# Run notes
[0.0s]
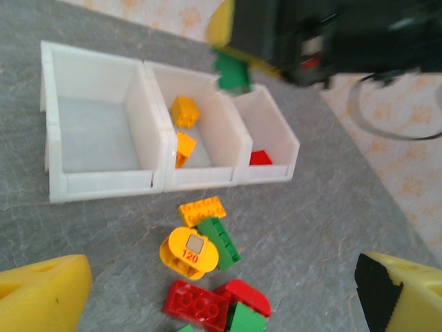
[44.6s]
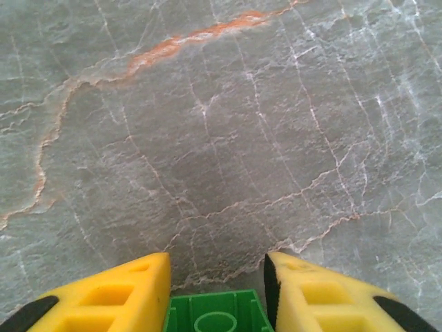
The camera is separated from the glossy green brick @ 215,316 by 8.4 cm.
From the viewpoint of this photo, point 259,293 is 10.0 cm away.
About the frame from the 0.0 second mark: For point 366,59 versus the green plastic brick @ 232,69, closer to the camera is point 366,59.
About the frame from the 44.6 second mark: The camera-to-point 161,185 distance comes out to 9.7 cm.
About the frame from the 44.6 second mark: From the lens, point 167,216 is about 9.7 cm away.
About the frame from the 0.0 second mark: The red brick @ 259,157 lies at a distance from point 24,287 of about 42.5 cm.
